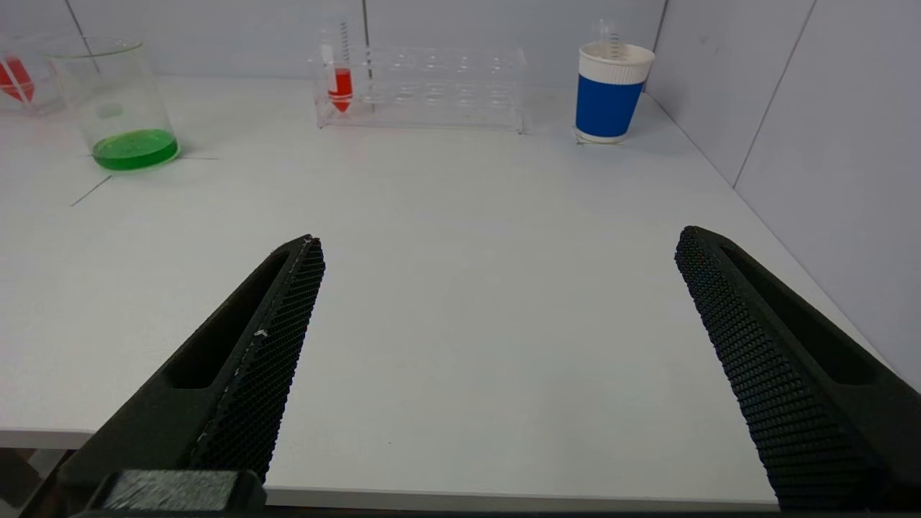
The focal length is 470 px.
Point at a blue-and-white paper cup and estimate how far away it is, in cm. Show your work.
Pixel: (612, 78)
Edge pixels: (612, 142), (616, 60)
Size in the image = sqrt((616 - 612)^2 + (142 - 60)^2) = 82 px
Real size ≈ 8.8 cm
Distance = focal length * real size / size in the image = 470 * 8.8 / 82 = 50.4 cm
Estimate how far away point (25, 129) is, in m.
0.51
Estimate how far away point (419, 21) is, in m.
0.63
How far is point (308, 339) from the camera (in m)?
0.28
